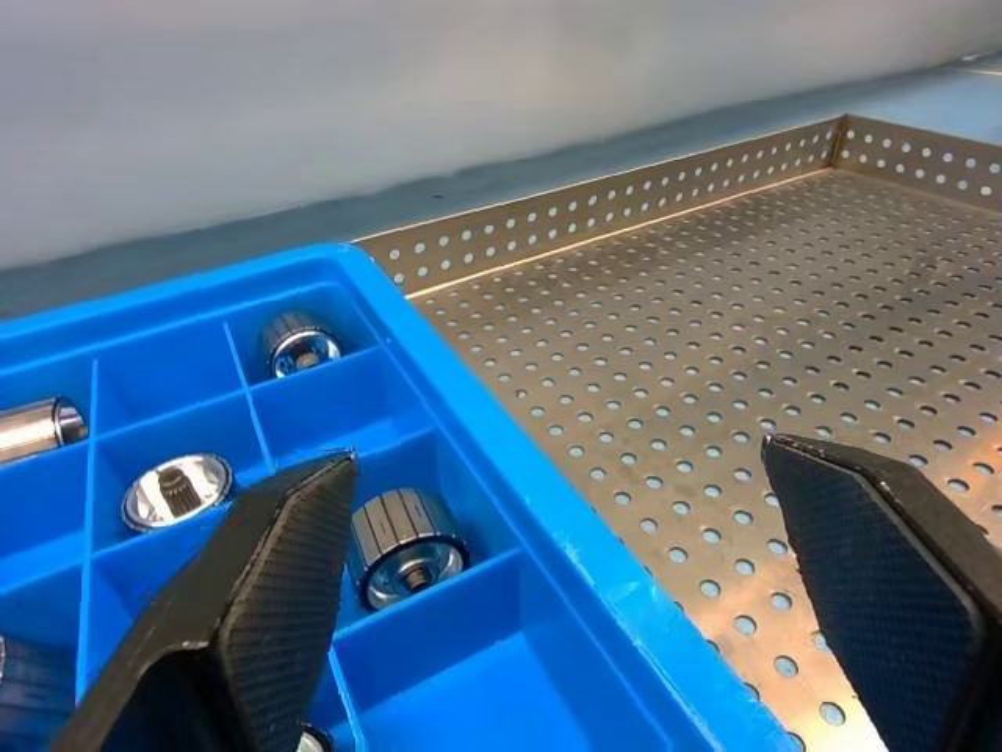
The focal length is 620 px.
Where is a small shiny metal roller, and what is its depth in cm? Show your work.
Pixel: (298, 340)
Opposite edges: (265, 351), (325, 330)
Span in pixels = sqrt((325 - 265)^2 + (351 - 330)^2) = 64 px
Actual span: about 2.6 cm
Distance = focal length * actual span / span in pixels = 620 * 2.6 / 64 = 25.2 cm
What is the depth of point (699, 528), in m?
0.22
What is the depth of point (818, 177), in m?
0.49
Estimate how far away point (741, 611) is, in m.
0.19
